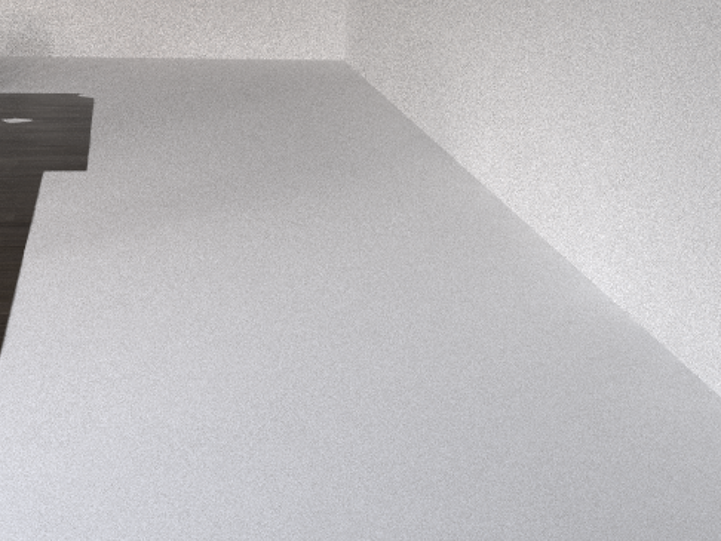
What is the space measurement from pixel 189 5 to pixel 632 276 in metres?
5.88

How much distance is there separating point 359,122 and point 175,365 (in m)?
3.84

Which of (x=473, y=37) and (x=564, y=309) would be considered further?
(x=473, y=37)

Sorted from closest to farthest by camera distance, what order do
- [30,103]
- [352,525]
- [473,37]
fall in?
1. [352,525]
2. [473,37]
3. [30,103]

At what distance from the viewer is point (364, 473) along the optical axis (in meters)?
3.24

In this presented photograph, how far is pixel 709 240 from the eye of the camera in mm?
3817

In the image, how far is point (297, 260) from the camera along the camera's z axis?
4889mm

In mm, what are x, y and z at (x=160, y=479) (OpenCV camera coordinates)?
(-471, 490, 3170)

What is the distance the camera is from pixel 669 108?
13.3ft

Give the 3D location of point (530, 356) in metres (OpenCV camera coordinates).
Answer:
(0.51, 0.26, 4.04)

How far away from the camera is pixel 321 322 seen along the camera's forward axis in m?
4.25

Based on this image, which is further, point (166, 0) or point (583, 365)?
point (166, 0)

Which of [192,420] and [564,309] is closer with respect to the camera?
[192,420]

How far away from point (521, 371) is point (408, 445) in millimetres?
640

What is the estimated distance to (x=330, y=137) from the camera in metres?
7.06

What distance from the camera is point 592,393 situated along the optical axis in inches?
149

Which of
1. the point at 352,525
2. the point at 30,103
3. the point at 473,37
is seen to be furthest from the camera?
the point at 30,103

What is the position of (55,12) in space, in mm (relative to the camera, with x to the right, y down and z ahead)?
(-2203, -1859, 9338)

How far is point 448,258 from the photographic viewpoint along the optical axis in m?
4.98

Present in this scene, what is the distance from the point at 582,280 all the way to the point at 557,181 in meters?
0.51

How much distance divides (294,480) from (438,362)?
0.89 meters

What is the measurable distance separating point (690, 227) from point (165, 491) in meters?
1.78

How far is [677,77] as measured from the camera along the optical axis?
13.1 feet
